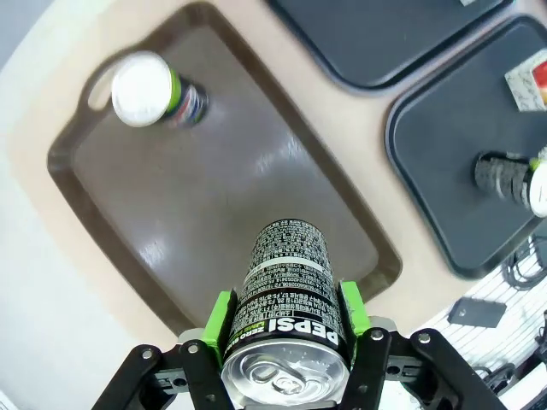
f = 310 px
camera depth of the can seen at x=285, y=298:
11 centimeters
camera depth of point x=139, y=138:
33 centimeters
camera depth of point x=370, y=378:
7 centimeters
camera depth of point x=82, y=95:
29 centimeters
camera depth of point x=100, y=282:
39 centimeters
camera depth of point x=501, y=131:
31 centimeters
